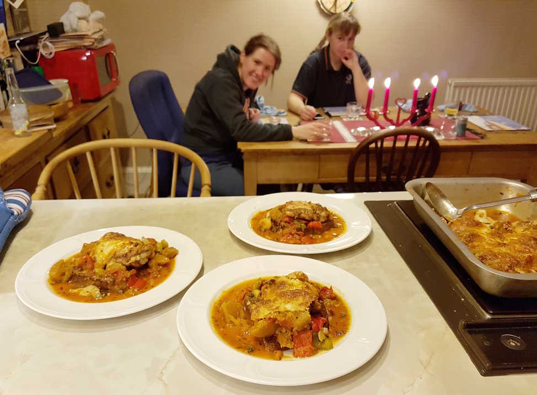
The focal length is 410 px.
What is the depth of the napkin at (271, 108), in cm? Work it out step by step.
Endpoints: (256, 96), (285, 116)
Real size ≈ 24.3 cm
Size in the image = √((285 − 256)² + (116 − 96)²) = 35 px
Depth = focal length × real size / size in the image = 410 × 24.3 / 35 = 284.7 cm
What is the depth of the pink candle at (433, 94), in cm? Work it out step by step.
Endpoints: (436, 75), (428, 112)
Real size ≈ 21.8 cm
Size in the image = √((436 − 428)² + (112 − 75)²) = 38 px
Depth = focal length × real size / size in the image = 410 × 21.8 / 38 = 235.2 cm
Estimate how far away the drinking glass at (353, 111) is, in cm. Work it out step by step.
Endpoints: (354, 102), (354, 119)
Real size ≈ 11.2 cm
Size in the image = 119 − 102 = 17 px
Depth = focal length × real size / size in the image = 410 × 11.2 / 17 = 270.1 cm
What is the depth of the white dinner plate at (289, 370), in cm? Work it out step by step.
Endpoints: (176, 320), (387, 320)
Real size ≈ 38.9 cm
Size in the image = 387 − 176 = 211 px
Depth = focal length × real size / size in the image = 410 × 38.9 / 211 = 75.6 cm
